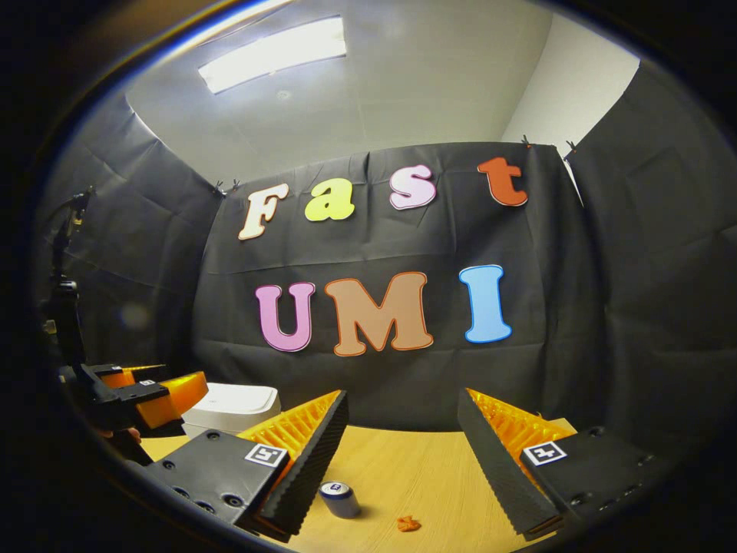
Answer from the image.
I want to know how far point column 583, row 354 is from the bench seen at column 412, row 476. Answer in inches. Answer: 27.4
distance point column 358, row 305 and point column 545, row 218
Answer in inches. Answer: 31.9
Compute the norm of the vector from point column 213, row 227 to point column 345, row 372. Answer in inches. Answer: 50.1
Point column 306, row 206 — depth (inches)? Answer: 43.9
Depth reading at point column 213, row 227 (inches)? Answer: 52.7
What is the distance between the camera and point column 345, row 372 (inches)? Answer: 31.8
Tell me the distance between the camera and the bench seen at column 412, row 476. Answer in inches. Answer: 16.0
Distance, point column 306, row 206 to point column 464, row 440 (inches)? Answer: 47.9
